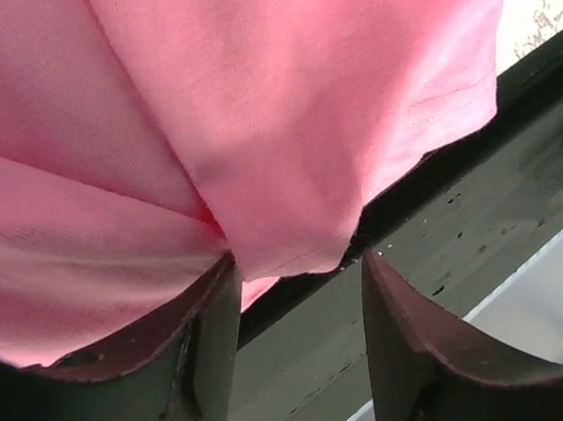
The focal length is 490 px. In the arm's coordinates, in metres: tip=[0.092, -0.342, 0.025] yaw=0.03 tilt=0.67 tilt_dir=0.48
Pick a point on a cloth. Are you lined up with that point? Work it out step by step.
Cloth: at (145, 90)
Spot straight below the gripper: (299, 266)
Error right in the picture ≈ -0.032 m
Error up in the picture ≈ 0.060 m
Picture right, in the arm's axes = (cos(yaw), sin(yaw)) = (cos(0.03), sin(0.03)) = (1.000, 0.030)
Picture up, in the arm's axes = (-sin(yaw), cos(yaw)) = (-0.030, 1.000)
Move = error right * picture right + error up * picture up = -0.032 * (1.000, 0.030) + 0.060 * (-0.030, 1.000) = (-0.034, 0.059) m
Target = tip + move = (0.092, -0.342) + (-0.034, 0.059) = (0.058, -0.283) m
Distance to move = sqrt((-0.034)^2 + 0.059^2) = 0.068 m
Lined up (within 0.02 m)? 0.068 >= 0.02, so no
